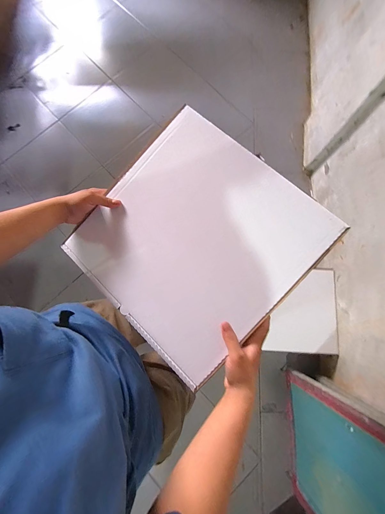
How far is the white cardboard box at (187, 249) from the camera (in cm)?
42.8
